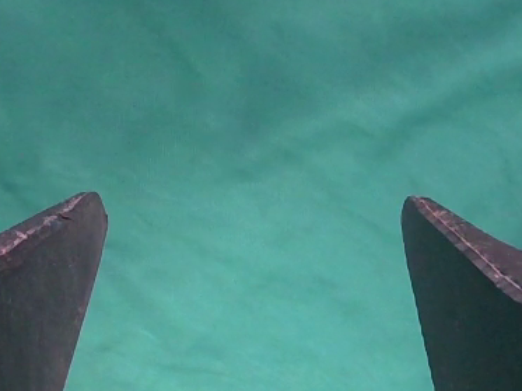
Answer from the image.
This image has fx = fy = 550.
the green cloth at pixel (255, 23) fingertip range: 4.3 inches
